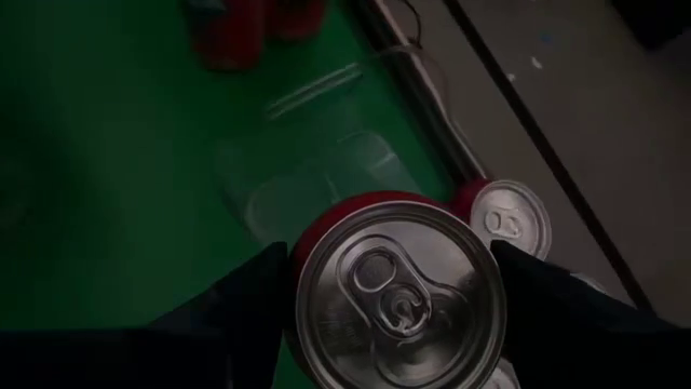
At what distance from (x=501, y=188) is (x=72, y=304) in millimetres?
306

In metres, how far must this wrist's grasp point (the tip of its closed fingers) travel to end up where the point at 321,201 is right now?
0.207

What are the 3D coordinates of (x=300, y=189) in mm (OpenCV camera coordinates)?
(-42, -6, 311)

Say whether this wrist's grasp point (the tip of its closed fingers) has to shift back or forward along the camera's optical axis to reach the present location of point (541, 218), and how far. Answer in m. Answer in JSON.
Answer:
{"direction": "forward", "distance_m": 0.102}

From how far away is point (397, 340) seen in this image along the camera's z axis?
9.0cm

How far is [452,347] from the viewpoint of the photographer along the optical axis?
9.1cm

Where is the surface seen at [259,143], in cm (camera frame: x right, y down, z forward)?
(-7.8, -4.7, 31.3)

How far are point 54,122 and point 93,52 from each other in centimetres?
6.9

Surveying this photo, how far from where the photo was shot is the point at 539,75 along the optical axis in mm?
1583

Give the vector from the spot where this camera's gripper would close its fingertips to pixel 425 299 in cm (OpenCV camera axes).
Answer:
(1.0, 0.9, -1.7)

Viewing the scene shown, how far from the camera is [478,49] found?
1.539 m

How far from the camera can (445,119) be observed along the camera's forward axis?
34.6 cm

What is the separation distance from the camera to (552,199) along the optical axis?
142.9 cm

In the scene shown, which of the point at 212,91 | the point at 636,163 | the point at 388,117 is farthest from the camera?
the point at 636,163

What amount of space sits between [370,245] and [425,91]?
0.289 m

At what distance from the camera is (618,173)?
1.547m

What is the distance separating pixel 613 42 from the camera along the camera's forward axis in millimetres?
1756

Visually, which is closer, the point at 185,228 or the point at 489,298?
the point at 489,298

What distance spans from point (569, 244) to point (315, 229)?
1.583 m

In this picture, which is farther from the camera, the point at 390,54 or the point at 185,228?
the point at 390,54

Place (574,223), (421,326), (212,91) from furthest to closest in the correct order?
(574,223)
(212,91)
(421,326)

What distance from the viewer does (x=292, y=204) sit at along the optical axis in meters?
0.306

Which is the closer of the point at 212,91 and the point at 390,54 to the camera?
the point at 212,91

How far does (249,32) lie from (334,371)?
0.258m

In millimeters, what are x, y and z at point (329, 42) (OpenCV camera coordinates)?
(-18, -155, 355)

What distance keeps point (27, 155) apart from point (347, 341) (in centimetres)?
31.1

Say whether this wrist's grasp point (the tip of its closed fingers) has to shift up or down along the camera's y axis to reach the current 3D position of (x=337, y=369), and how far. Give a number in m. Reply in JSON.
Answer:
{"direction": "down", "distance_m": 0.025}
